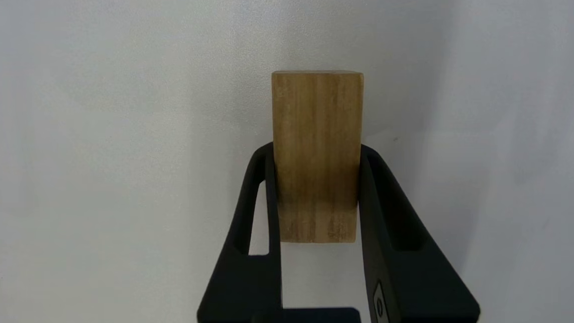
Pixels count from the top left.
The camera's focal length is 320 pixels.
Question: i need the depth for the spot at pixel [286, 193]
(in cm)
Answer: The depth is 10.7 cm.

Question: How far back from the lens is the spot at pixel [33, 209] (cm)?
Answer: 14.7 cm or so.

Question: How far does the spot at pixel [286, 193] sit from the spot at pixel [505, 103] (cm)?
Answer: I get 9.3 cm.

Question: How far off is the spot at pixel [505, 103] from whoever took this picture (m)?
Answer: Depth: 0.122 m.

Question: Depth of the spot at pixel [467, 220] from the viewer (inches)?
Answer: Close to 5.4 in.

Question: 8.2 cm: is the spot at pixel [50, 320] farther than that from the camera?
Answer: Yep.

